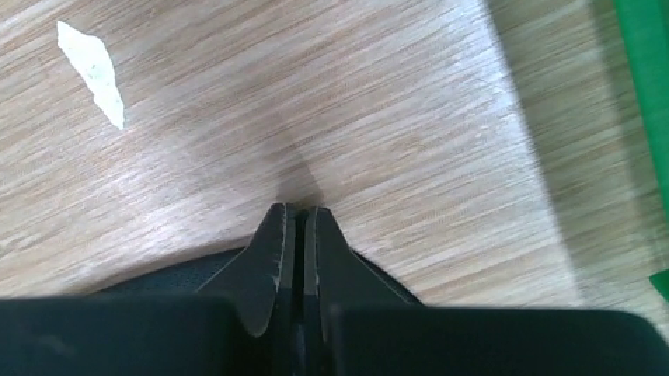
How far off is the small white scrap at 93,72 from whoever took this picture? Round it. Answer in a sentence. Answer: It's 14 centimetres away.
